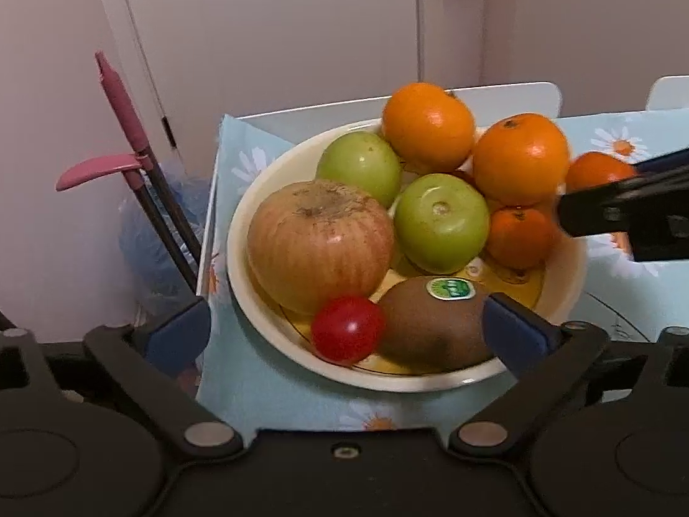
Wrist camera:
Listing them left to right as the camera sees them, which should I name first, the small red fruit at (346, 330) or the orange at (523, 156)?
The small red fruit.

If my eyes are on the small red fruit at (346, 330) and I'm where the camera is, should I glance right or left to spot the orange at (523, 156)?
Right.

To centre the bowl at (550, 288) in the photo, should the bowl at (550, 288) be slid left or right, as seen from the camera?
Left.

If objects in the photo were listed from top to bottom, which of the small red fruit at (346, 330) or the pink handle at (104, 165) would come earlier?
The pink handle.

